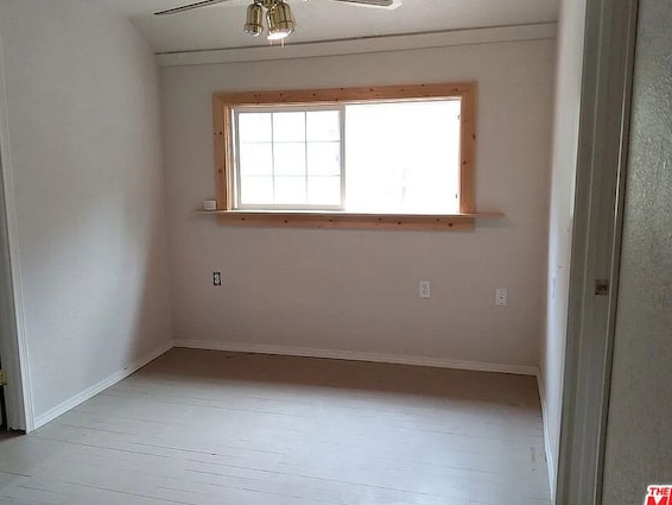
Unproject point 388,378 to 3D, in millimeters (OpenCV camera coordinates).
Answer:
(353, 842, 3671)

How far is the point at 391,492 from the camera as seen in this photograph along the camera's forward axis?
7.90ft

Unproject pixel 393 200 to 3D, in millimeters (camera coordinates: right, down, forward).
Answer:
(408, -372, 3879)

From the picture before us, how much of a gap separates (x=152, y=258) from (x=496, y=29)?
113 inches

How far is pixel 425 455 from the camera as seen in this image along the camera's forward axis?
8.89 feet

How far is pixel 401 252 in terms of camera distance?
3.84 meters

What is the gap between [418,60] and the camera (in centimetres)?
362

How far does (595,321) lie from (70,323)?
2.84 m

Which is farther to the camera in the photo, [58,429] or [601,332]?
[58,429]

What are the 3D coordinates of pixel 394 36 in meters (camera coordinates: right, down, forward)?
(0.39, -1.43, 3.59)

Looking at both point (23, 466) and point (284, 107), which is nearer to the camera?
point (23, 466)

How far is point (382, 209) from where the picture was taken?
3887 mm

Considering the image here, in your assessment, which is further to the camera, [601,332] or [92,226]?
[92,226]

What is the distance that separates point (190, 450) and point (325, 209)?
191cm

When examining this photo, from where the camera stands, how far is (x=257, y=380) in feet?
12.0

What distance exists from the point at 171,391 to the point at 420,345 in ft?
5.65

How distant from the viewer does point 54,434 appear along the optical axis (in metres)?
2.95

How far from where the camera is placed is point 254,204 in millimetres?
4131

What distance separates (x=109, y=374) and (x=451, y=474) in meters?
2.32

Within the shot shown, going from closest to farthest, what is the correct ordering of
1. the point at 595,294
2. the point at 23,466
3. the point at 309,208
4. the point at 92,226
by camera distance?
1. the point at 595,294
2. the point at 23,466
3. the point at 92,226
4. the point at 309,208

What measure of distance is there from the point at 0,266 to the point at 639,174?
2932 millimetres

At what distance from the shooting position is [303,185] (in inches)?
158

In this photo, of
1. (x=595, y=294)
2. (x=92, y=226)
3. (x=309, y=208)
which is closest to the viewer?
(x=595, y=294)
